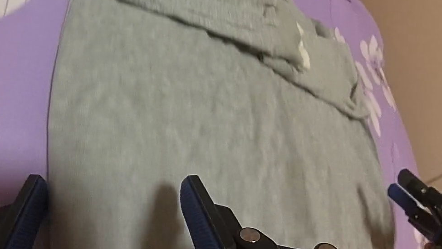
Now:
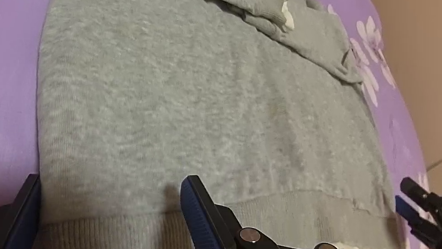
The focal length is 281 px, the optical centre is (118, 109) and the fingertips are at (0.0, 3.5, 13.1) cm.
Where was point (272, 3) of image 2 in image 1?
[290, 42]
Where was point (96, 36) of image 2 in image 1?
[113, 104]
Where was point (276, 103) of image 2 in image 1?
[294, 164]
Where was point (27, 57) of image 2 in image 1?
[35, 134]
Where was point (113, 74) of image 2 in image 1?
[131, 156]
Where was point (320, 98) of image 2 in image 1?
[331, 144]
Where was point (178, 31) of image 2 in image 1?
[199, 87]
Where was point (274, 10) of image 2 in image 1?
[292, 50]
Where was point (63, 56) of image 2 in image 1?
[77, 137]
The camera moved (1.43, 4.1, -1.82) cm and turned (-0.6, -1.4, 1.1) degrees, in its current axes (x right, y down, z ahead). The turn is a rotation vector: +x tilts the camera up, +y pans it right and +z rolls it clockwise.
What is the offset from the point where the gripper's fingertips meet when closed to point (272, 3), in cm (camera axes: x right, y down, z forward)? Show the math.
Match in image 1: (290, 42)
Lens distortion: too large to triangulate
Estimated depth ~ 26.2 cm
Right of the camera ~ 17.2 cm
Down from the camera ~ -11.8 cm
From the fingertips = (right, down, depth) - fingertips = (17.2, -11.8, 26.2) - (0.0, 3.5, 13.1) = (17.2, -15.3, 13.1) cm
Between the fingers? no
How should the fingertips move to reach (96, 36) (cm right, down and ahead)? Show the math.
Match in image 1: (113, 104)
Lens distortion: small
Without the rotation = (113, 104) rotated by (0.6, 1.4, -1.1) degrees = (120, 101)
Disparity in y = 101 - 36 = 65 px
Pixels from centre = 101 - 109 = -8 px
Depth = (focal length * move down - pixels from centre * move ahead) / disparity = (281 * 4.1 - (-8) * (-1.82)) / 65 = (1152.1 - 14.56) / 65 = 1137.54 / 65 = 17.5 cm
Right of the camera ~ -1.4 cm
Down from the camera ~ -4.7 cm
From the fingertips = (right, down, depth) - fingertips = (-1.4, -4.7, 17.5) - (0.0, 3.5, 13.1) = (-1.4, -8.2, 4.4) cm
Between the fingers? no
